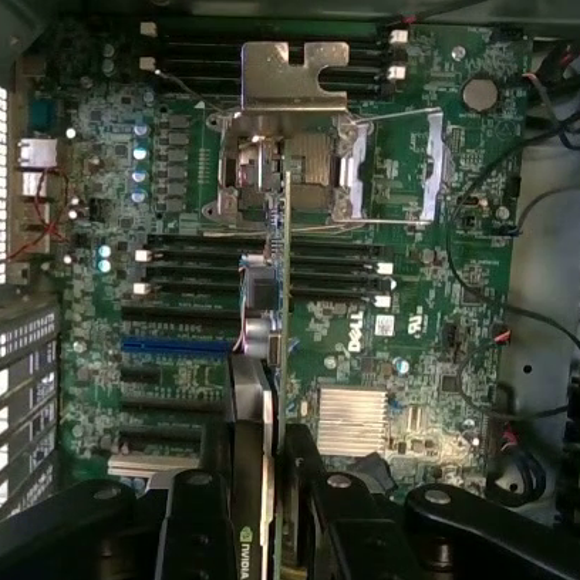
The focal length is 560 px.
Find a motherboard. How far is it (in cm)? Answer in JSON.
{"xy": [203, 221], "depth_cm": 35.5}
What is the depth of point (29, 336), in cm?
31.6
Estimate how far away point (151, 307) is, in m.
0.36
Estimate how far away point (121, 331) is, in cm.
36.7
